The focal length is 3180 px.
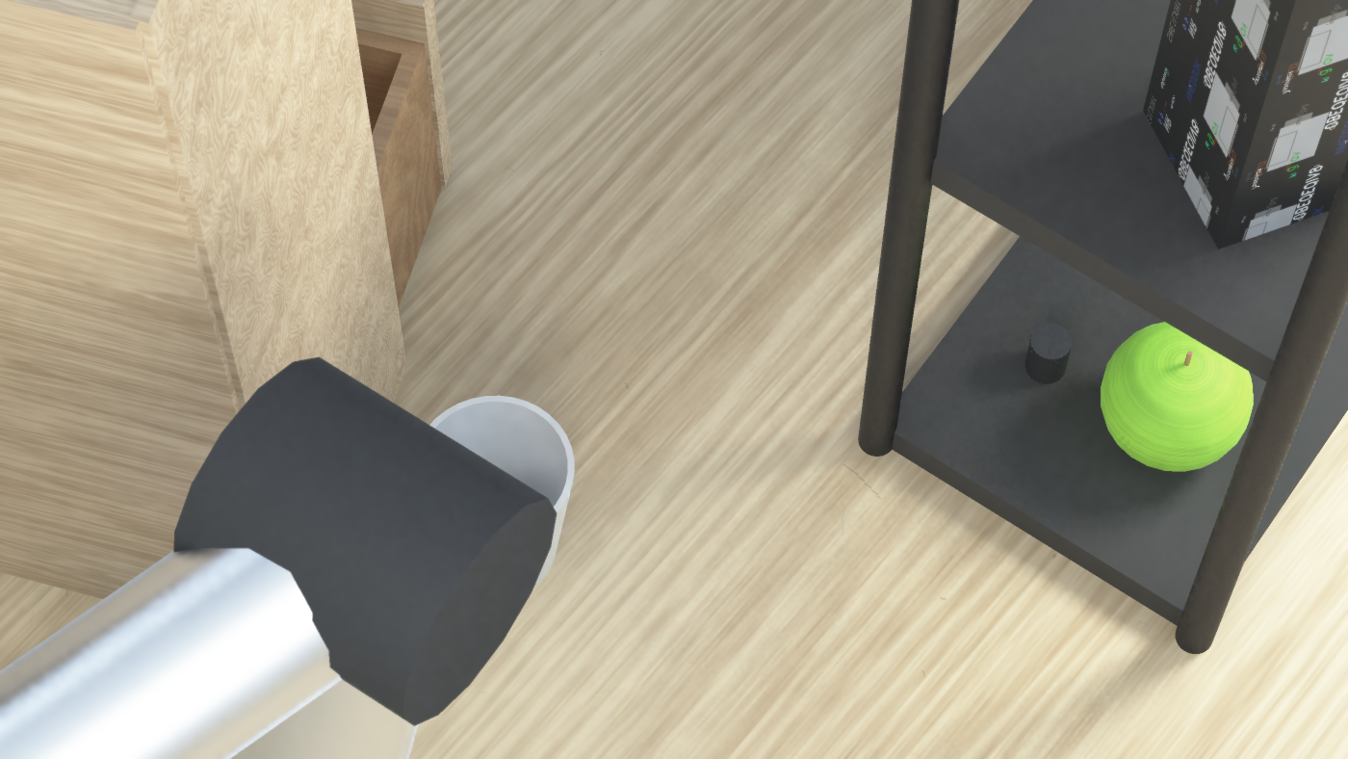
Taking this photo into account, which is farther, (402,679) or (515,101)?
(515,101)

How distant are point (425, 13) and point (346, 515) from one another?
0.46m

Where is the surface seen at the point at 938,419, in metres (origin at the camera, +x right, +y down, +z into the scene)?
(0.124, 0.019, 1.495)

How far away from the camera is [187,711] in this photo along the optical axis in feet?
3.37

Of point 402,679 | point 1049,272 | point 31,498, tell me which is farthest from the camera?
point 1049,272

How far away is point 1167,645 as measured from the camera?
146.2 centimetres

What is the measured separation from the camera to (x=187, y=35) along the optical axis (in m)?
1.05

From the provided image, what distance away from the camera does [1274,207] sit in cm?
124.2

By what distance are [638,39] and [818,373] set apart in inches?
8.26

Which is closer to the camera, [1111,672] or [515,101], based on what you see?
[1111,672]

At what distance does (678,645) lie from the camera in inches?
57.52

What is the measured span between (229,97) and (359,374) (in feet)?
1.07

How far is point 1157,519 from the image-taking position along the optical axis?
1472 millimetres

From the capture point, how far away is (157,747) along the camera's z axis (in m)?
1.03

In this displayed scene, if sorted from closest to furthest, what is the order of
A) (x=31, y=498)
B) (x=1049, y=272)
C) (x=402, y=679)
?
(x=402, y=679) < (x=31, y=498) < (x=1049, y=272)

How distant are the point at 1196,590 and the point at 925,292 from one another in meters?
0.22

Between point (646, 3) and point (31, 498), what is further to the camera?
point (646, 3)

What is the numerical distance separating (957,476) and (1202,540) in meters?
0.12

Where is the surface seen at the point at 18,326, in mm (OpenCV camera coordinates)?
(-254, -21, 1230)

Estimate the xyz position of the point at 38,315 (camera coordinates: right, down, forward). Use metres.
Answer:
(-0.243, -0.024, 1.217)

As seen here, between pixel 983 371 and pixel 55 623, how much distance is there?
1.474 feet

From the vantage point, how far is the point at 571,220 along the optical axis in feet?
5.13

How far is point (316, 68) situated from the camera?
1227 mm
